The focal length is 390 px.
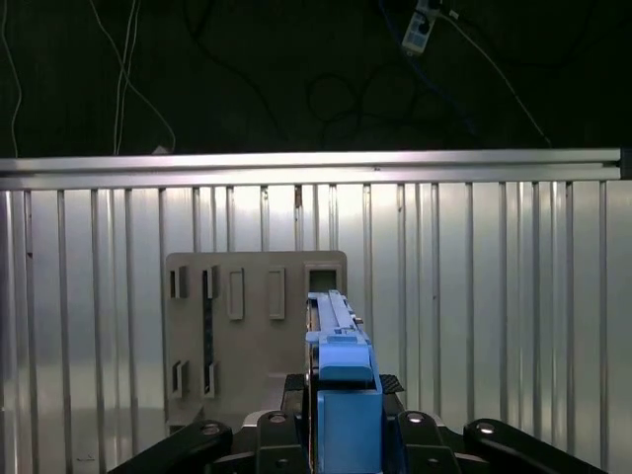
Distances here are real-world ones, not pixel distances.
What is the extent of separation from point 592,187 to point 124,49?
1.402 meters

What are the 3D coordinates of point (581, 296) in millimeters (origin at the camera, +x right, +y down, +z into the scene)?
(318, 66, 461)

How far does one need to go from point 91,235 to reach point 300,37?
42.71 inches

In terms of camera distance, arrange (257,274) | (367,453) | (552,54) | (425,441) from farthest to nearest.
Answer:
(552,54), (257,274), (367,453), (425,441)

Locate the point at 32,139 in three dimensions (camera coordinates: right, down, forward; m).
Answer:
(-0.951, -0.344, 1.308)

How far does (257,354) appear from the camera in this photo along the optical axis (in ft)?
1.481

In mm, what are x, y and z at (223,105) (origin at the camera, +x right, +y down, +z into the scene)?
(-299, -453, 1298)

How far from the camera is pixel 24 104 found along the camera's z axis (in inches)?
51.49

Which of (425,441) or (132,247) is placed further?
(132,247)

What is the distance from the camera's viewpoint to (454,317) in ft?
1.514

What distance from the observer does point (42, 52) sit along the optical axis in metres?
1.305

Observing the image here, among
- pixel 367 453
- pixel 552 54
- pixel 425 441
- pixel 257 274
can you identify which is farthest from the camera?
pixel 552 54

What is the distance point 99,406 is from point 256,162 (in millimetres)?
346

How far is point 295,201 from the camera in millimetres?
462

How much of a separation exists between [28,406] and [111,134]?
1.066m

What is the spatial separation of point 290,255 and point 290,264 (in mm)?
10

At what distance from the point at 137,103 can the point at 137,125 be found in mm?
76

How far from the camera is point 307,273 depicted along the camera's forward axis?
41.3 cm

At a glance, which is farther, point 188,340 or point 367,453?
point 188,340

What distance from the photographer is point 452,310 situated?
461mm

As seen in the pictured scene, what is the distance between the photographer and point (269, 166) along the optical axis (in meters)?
0.457

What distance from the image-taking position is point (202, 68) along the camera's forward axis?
1296mm

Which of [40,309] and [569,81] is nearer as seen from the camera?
[40,309]
